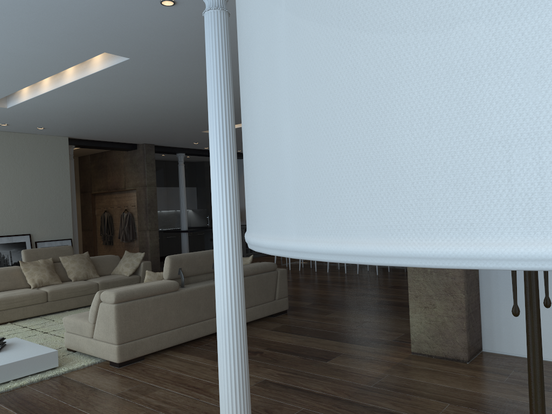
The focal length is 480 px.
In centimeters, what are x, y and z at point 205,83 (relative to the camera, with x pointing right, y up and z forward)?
(-89, 154, 599)

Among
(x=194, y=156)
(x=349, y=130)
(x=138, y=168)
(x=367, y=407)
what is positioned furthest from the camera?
(x=194, y=156)

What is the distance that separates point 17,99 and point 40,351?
382cm

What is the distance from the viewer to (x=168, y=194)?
14625 millimetres

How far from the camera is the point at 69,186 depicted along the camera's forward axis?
9.42 meters

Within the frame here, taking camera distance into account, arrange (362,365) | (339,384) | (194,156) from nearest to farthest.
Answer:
(339,384) → (362,365) → (194,156)

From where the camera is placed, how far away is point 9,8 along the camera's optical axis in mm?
3595

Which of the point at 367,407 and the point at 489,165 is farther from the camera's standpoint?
the point at 367,407

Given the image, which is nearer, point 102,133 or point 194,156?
point 102,133

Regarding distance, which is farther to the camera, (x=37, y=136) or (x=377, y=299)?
(x=37, y=136)

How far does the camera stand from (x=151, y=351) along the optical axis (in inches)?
183

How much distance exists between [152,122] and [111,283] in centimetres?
284

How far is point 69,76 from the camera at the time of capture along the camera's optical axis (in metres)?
5.67

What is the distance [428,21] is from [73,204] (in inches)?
414

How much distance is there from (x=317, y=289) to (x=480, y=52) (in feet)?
25.7

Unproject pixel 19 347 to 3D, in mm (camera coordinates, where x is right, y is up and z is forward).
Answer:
(-2456, -1342, 4570)

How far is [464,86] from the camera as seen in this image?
30 cm

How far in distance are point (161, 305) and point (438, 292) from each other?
264 centimetres

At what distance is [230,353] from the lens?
112 inches

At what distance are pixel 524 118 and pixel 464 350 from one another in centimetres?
426

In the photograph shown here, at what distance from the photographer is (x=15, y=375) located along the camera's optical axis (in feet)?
13.5

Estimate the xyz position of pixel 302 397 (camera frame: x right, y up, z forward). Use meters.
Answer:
(0.20, -1.40, 3.52)

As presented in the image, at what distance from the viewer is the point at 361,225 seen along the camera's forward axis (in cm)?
35
